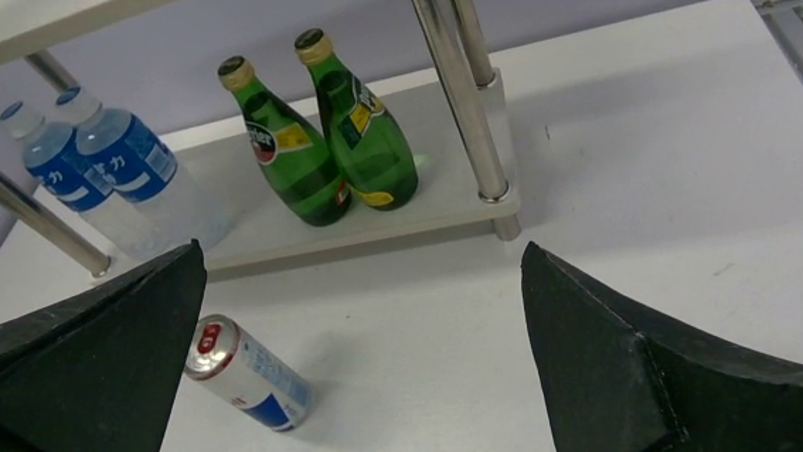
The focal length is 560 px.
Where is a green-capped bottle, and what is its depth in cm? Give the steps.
Location: (293, 157)
Opposite edges: (254, 154), (311, 125)
Span in pixels = sqrt((311 - 254)**2 + (154 - 125)**2) = 64 px
Real span ~ 5.6 cm
Distance from the camera = focal length * real span / span in pixels = 560 * 5.6 / 64 = 49.0 cm
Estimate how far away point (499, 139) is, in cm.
54.6
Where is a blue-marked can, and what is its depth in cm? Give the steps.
Location: (228, 360)
Opposite edges: (230, 403), (265, 349)
Span in pixels = sqrt((265 - 230)**2 + (403 - 349)**2) = 64 px
Real span ~ 5.0 cm
Distance from the camera = focal length * real span / span in pixels = 560 * 5.0 / 64 = 43.8 cm
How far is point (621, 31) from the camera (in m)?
0.675
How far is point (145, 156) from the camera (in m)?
0.514
